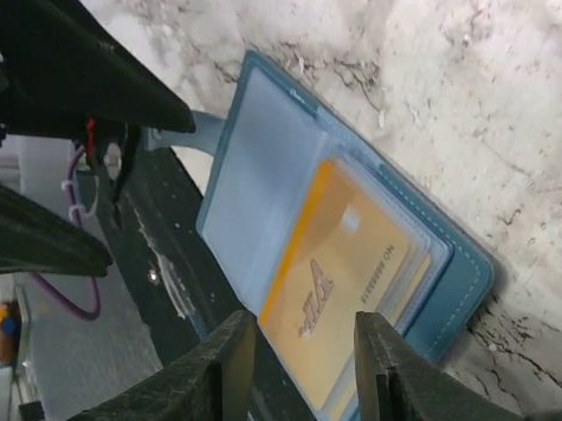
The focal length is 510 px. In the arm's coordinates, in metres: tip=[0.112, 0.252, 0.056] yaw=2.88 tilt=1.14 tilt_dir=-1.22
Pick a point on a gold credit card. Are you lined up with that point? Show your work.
Gold credit card: at (348, 247)
Going straight down, the gripper lands at: (410, 307)
Offset right in the picture ≈ -0.020 m
Offset up in the picture ≈ 0.021 m
Picture right, in the arm's axes = (cos(yaw), sin(yaw)) = (cos(2.88), sin(2.88)) = (-0.966, 0.259)
Picture up, in the arm's axes = (-sin(yaw), cos(yaw)) = (-0.259, -0.966)
Move = offset right × picture right + offset up × picture up = -0.020 × (-0.966, 0.259) + 0.021 × (-0.259, -0.966) = (0.014, -0.025) m
New position = tip + move = (0.112, 0.252) + (0.014, -0.025) = (0.126, 0.227) m
Distance to move = √(0.014² + (-0.025)²) = 0.029 m
Lined up (within 0.02 m)? 0.029 ≥ 0.02, so no
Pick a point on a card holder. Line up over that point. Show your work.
Card holder: at (285, 133)
Going straight down, the gripper lands at: (410, 307)
Offset right in the picture ≈ -0.059 m
Offset up in the picture ≈ 0.068 m
Picture right, in the arm's axes = (cos(yaw), sin(yaw)) = (cos(2.88), sin(2.88)) = (-0.966, 0.259)
Picture up, in the arm's axes = (-sin(yaw), cos(yaw)) = (-0.259, -0.966)
Move = offset right × picture right + offset up × picture up = -0.059 × (-0.966, 0.259) + 0.068 × (-0.259, -0.966) = (0.039, -0.081) m
New position = tip + move = (0.112, 0.252) + (0.039, -0.081) = (0.151, 0.171) m
Distance to move = √(0.039² + (-0.081)²) = 0.090 m
Already lined up (within 0.02 m)? 0.090 ≥ 0.02, so no
